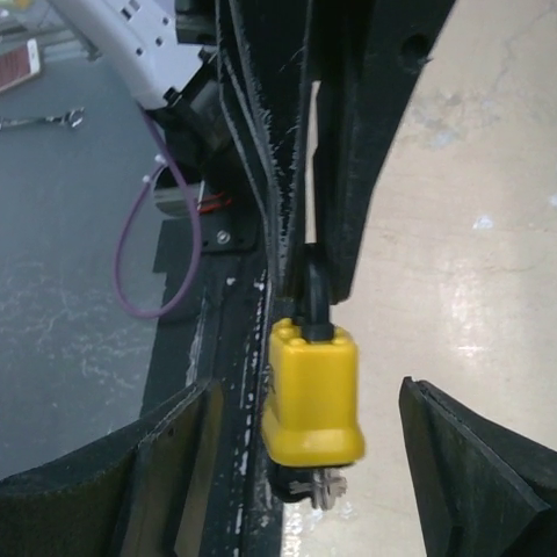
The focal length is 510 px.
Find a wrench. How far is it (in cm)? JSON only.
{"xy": [71, 118], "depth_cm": 68.7}
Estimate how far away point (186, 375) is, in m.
0.48
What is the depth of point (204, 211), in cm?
55.3
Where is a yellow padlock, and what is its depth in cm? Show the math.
Position in the image: (310, 426)
Edges: (312, 342), (312, 467)
Size in pixels = 467 - 342 = 125 px
True size ≈ 3.5 cm
Distance from the camera = focal length · true size / size in pixels = 510 · 3.5 / 125 = 14.3 cm
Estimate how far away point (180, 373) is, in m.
0.48
